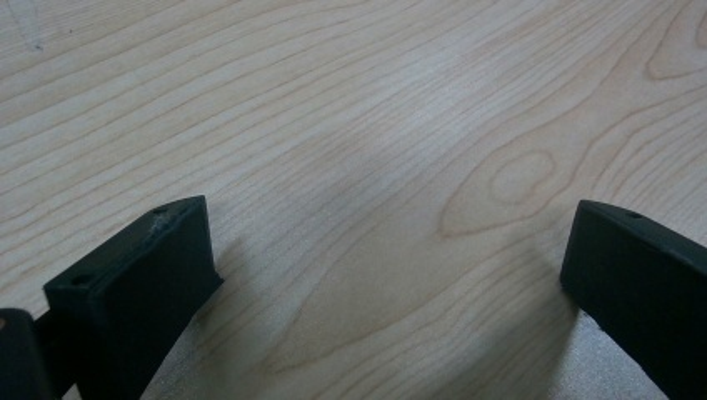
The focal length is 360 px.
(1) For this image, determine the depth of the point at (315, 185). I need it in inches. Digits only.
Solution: 4.3
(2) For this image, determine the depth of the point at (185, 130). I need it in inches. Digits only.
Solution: 4.6
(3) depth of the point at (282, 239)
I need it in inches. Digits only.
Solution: 4.0
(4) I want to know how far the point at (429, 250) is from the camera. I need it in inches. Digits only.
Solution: 3.9
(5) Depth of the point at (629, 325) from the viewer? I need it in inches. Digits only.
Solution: 2.7
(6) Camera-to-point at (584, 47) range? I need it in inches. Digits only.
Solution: 5.2
